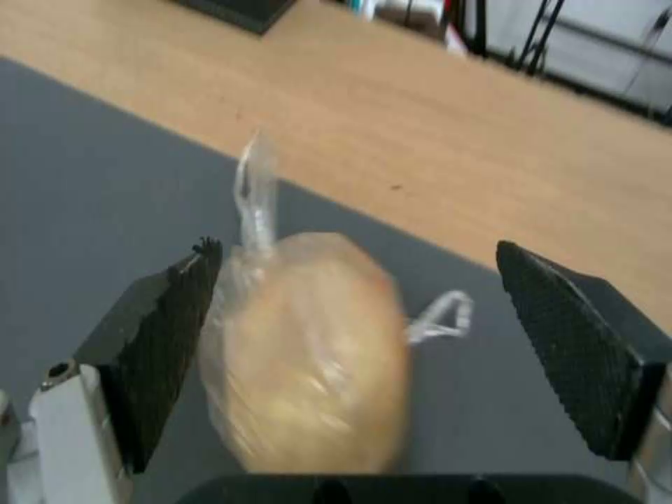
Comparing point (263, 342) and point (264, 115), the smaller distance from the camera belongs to point (263, 342).
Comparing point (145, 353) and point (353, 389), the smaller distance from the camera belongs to point (145, 353).
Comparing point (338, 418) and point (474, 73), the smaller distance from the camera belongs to point (338, 418).
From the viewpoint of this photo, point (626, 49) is 209.4 cm away.
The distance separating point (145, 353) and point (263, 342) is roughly 3.8 cm.
